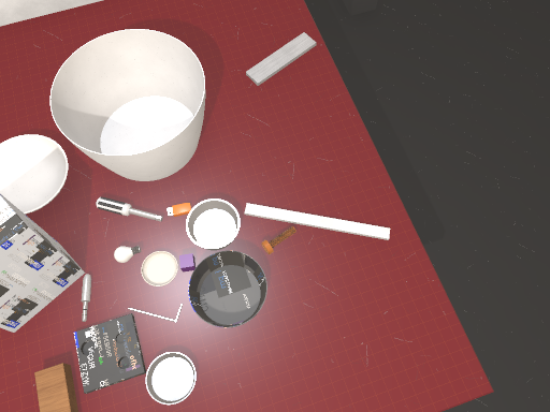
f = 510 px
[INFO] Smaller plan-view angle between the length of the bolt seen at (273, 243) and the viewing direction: 56 deg
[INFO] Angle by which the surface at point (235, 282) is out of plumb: 90 deg
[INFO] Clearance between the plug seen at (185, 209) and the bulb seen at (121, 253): 0.07 meters
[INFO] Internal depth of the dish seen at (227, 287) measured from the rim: 0.04 meters
